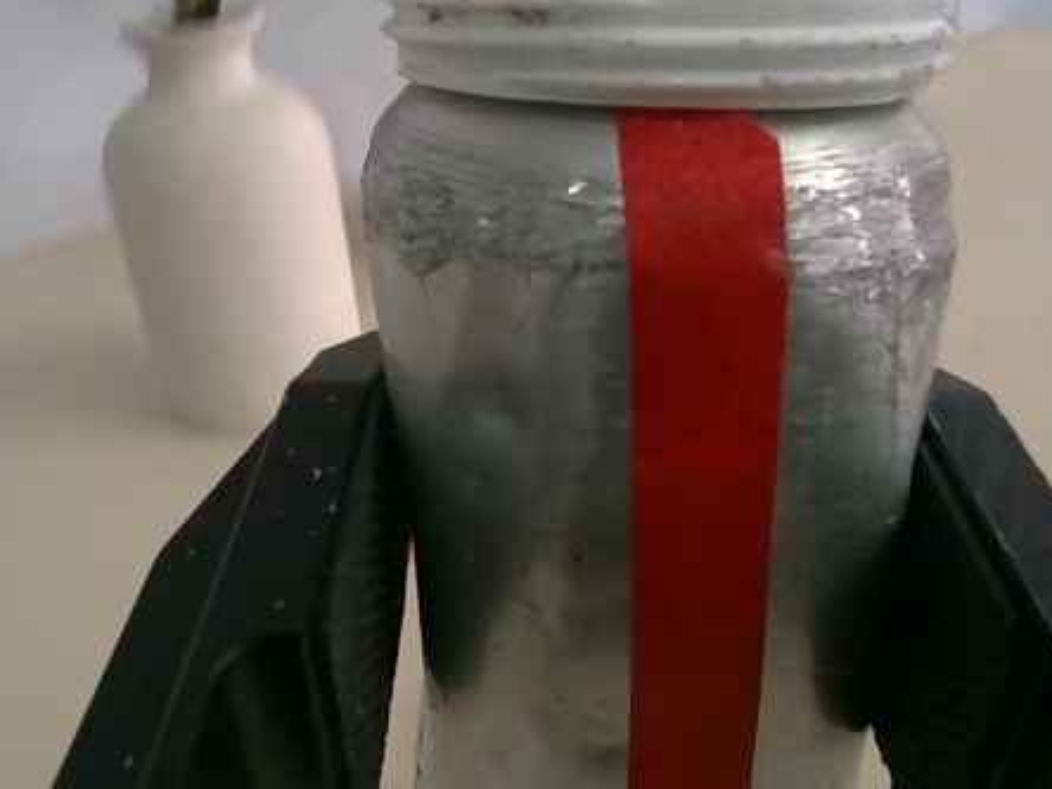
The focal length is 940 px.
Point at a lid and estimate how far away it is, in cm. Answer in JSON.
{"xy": [553, 29], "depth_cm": 6.0}
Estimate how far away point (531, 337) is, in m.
0.062
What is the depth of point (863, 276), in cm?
6.1
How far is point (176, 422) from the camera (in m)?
0.336
